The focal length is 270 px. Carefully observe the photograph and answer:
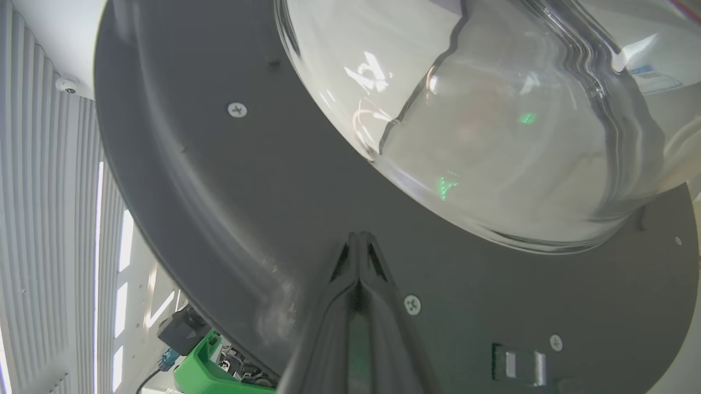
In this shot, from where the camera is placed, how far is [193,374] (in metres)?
0.403

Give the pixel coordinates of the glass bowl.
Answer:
(493, 136)
